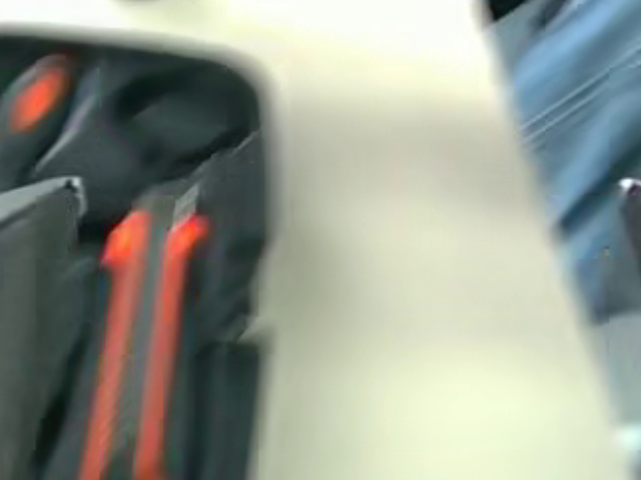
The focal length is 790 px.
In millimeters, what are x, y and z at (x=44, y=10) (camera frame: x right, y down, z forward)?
(-136, -113, 374)

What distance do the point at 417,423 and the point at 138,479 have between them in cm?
9.2

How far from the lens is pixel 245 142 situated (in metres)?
0.291

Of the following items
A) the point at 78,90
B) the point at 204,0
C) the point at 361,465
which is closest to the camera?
the point at 361,465

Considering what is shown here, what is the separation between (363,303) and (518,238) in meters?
0.077

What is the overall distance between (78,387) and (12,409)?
142 millimetres

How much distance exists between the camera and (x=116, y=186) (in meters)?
0.271

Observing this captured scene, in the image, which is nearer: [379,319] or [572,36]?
[379,319]

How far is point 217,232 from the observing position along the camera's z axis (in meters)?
0.258

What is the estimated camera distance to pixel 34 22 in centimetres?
36.6

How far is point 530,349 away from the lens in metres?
0.281

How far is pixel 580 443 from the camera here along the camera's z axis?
25.9 centimetres

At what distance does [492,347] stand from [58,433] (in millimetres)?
146

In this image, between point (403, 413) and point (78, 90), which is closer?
point (403, 413)

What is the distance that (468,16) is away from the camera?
43.0 centimetres

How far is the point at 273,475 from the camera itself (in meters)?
0.235

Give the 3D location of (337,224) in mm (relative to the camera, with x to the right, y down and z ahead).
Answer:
(6, -6, 307)

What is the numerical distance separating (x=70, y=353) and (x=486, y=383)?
0.134 m

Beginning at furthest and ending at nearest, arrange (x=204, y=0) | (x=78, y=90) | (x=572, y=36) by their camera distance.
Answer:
(x=572, y=36) → (x=204, y=0) → (x=78, y=90)

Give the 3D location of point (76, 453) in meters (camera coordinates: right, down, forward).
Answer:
(-0.063, 0.055, 0.204)

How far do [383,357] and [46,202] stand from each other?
0.623 feet

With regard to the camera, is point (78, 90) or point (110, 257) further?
point (78, 90)

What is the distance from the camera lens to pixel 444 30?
41.4 centimetres
